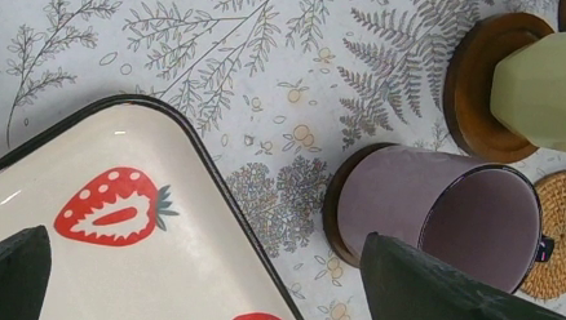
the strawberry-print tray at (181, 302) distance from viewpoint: 33.6 cm
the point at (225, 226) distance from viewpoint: 33.5 cm
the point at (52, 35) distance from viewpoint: 28.4 cm
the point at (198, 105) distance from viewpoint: 32.7 cm
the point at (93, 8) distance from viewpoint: 29.1 cm
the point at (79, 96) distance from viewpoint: 29.4 cm
